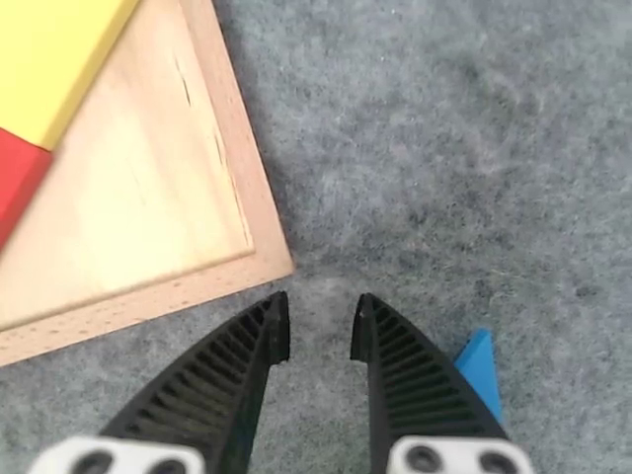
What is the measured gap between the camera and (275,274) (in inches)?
5.68

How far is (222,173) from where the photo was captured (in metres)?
0.150

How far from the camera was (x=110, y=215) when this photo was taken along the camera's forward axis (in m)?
0.146

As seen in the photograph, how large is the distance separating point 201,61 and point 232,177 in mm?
38

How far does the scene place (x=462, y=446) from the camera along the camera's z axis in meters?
0.076

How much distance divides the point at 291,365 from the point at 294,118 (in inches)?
3.34

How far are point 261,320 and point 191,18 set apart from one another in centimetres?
9.8

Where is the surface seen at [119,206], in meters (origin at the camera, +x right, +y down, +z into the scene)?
(-0.062, -0.008, 0.146)

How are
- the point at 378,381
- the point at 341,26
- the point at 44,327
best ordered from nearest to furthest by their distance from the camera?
the point at 378,381
the point at 44,327
the point at 341,26

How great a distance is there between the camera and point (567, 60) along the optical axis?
164 mm

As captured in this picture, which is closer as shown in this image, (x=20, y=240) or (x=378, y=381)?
(x=378, y=381)

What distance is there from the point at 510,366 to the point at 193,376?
0.117 metres

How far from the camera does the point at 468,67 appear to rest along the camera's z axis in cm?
16.1

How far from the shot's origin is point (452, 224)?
6.27 inches

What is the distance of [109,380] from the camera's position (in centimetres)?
14.7

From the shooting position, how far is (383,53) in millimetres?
159

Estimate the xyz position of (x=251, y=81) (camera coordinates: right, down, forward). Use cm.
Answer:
(-2.1, -5.2, 15.5)

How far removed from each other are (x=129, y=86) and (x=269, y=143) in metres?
0.048

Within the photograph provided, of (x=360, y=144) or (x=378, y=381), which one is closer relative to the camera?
(x=378, y=381)

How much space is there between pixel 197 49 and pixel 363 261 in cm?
8.8

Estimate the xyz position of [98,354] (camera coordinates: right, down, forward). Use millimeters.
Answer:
(-69, 40, 147)

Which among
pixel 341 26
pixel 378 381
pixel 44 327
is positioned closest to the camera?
pixel 378 381
